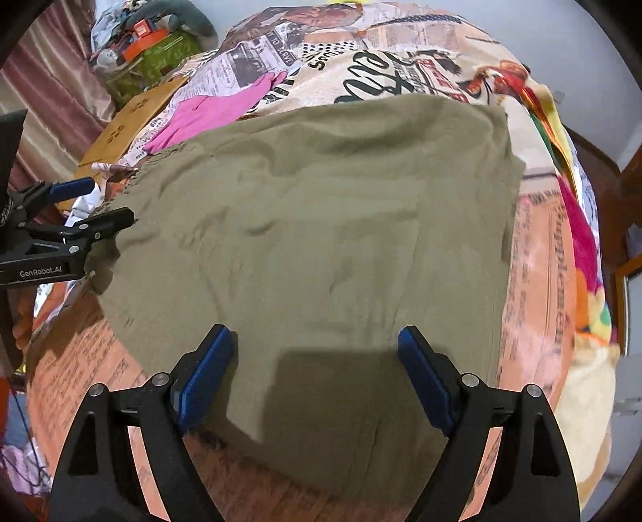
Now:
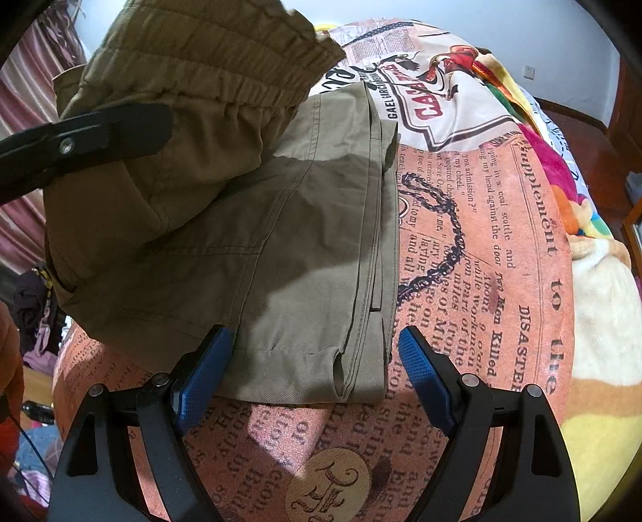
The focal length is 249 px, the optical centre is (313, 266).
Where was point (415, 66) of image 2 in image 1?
[456, 70]
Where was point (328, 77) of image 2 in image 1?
[356, 60]
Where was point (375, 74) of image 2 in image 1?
[412, 69]
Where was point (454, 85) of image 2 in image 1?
[504, 113]
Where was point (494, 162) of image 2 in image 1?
[526, 224]
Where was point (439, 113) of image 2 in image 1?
hidden
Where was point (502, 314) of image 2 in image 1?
hidden
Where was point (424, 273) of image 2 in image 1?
hidden
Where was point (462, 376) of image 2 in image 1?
on the gripper
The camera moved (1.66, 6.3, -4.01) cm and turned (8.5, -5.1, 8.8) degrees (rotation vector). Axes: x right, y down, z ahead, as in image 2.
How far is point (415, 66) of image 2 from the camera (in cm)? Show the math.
Same point in image 1: (456, 70)
Lens distortion: too large to triangulate
Depth by eye ≈ 32.8 cm
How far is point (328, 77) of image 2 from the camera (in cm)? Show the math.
Same point in image 1: (356, 60)
Lens distortion: too large to triangulate
Depth by eye ≈ 32.1 cm
